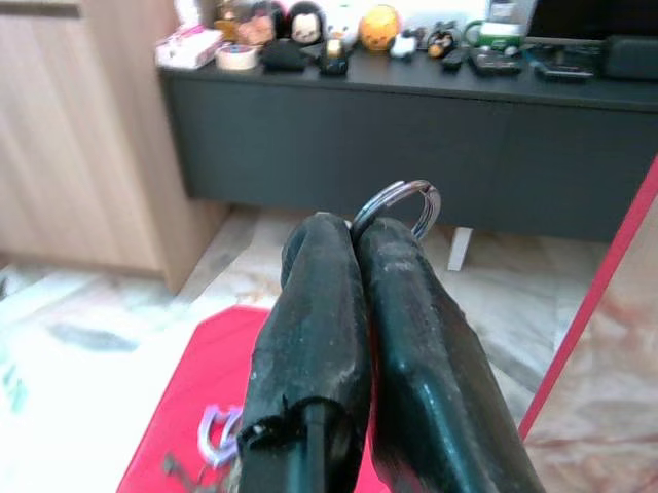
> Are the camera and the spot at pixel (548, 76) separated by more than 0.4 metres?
yes
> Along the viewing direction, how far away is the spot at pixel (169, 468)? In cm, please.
Approximately 37.0 centimetres.
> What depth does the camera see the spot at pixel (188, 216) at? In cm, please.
Roughly 116.4 centimetres.
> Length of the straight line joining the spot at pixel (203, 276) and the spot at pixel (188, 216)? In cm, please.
I'd say 18.8 centimetres.
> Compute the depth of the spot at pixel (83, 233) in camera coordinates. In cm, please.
It's 106.7 centimetres away.
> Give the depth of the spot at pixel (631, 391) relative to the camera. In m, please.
The depth is 0.394 metres.
